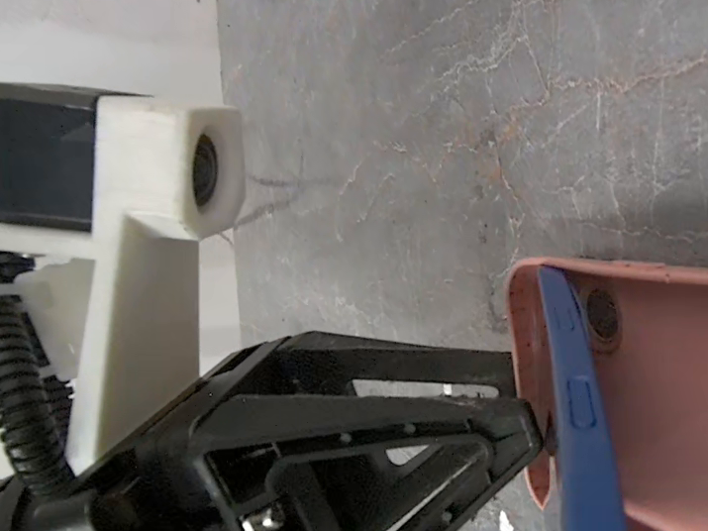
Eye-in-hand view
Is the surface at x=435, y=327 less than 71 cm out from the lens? yep
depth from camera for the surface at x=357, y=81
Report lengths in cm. 35.3
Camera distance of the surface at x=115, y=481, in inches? 7.4
